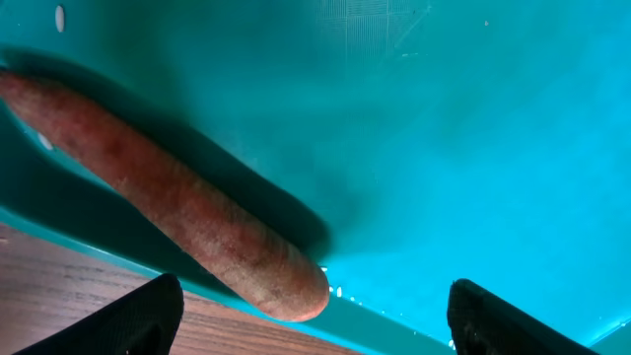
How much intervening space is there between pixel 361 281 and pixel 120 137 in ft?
0.400

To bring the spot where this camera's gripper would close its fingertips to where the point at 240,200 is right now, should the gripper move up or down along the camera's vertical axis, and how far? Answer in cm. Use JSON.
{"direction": "up", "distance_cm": 2.5}

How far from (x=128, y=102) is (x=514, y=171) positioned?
5.98 inches

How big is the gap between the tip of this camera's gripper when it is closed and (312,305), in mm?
28

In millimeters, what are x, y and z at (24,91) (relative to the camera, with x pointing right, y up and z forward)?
(-74, 22, 80)

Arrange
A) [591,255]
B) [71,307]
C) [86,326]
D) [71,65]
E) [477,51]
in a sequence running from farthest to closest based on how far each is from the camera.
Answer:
[591,255] → [71,307] → [477,51] → [71,65] → [86,326]

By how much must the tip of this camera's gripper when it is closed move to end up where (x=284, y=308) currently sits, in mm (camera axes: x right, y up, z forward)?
(-10, -12, 18)

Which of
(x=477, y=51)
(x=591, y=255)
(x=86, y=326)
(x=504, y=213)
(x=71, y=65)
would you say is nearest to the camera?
(x=86, y=326)

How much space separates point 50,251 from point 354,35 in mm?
133

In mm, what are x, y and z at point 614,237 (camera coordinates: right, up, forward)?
(171, -34, 182)

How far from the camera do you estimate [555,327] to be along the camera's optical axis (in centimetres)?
22.6

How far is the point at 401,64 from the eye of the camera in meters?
0.106

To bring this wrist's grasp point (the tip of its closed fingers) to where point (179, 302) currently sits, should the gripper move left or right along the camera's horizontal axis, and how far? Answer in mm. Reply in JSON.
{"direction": "left", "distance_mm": 40}

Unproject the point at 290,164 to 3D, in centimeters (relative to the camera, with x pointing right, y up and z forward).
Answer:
(-1.0, 0.5, 11.7)

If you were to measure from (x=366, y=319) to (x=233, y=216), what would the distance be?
0.107 metres

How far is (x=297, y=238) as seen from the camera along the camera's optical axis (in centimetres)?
13.6

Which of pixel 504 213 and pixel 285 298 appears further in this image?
pixel 504 213

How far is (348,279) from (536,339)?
102mm

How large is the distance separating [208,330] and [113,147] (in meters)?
0.109

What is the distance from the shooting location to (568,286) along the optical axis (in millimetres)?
200

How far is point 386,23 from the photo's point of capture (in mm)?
98

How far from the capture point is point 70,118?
8.3 centimetres

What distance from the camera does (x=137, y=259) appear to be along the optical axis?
10.7 centimetres

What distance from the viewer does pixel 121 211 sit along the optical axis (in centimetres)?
11.0

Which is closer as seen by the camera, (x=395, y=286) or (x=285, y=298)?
(x=285, y=298)

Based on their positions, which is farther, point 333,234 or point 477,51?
point 333,234

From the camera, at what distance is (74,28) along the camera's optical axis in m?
0.083
